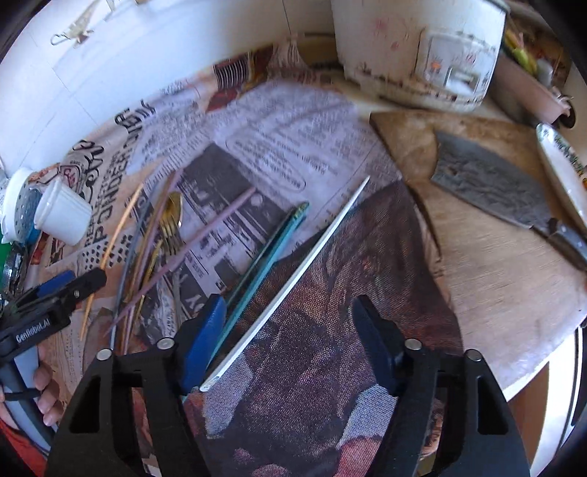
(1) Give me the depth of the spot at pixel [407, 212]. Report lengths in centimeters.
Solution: It's about 16.2 cm away.
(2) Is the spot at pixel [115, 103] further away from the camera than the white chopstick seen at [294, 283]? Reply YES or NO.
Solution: YES
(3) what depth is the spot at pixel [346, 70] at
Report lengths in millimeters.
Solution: Approximately 248 mm.
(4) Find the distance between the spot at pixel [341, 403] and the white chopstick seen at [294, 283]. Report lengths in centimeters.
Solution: My estimate is 10.3 cm.
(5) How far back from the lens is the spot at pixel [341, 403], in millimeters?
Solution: 133 mm or so.
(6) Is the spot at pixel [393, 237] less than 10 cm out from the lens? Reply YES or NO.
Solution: NO
